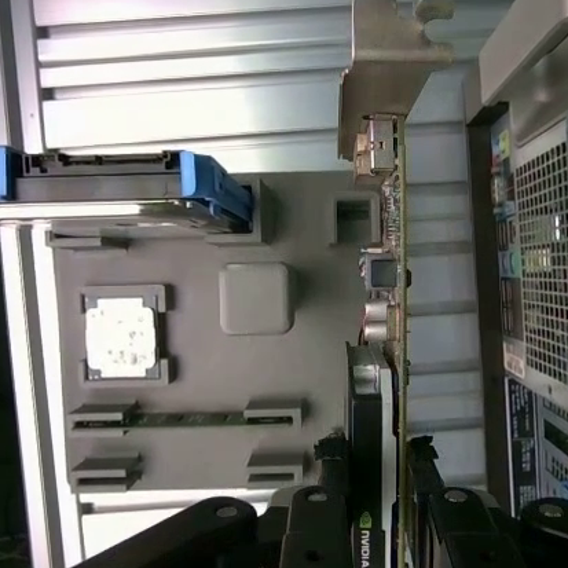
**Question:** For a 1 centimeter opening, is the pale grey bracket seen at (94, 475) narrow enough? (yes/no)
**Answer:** no

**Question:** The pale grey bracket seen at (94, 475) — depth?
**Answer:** 33.6 centimeters

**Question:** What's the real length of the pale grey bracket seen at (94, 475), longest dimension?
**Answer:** 4.1 centimeters

